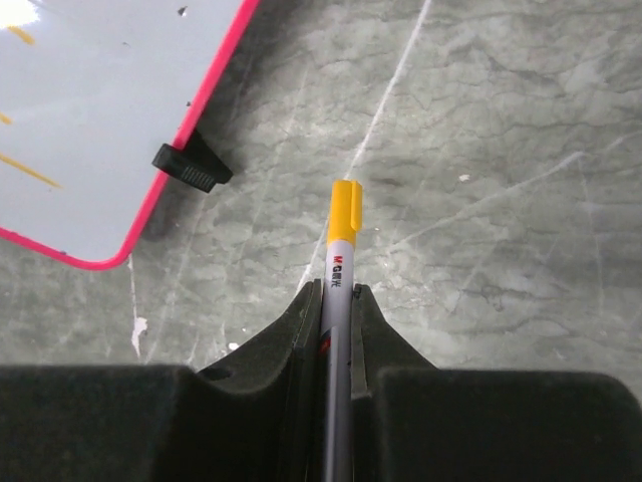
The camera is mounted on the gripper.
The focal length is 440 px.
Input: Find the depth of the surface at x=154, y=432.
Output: 1.3 inches
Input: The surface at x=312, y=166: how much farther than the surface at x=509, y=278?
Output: 1.3 inches
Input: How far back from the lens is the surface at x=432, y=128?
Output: 7.4 inches
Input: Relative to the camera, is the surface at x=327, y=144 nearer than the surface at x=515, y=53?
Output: no
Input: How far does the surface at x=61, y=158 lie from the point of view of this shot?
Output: 9.0 inches
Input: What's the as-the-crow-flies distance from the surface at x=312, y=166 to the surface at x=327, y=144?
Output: 0.5 inches
